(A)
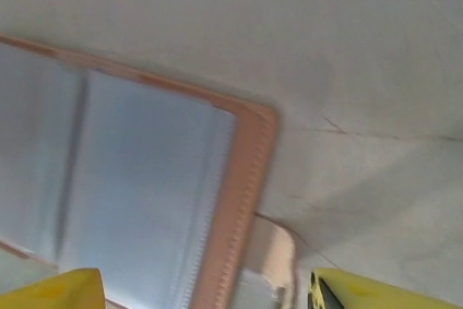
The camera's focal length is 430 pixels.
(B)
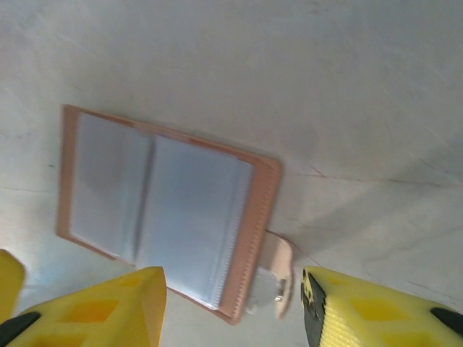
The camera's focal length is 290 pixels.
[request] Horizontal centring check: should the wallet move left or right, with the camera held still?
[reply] right
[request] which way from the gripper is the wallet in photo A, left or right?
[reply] left
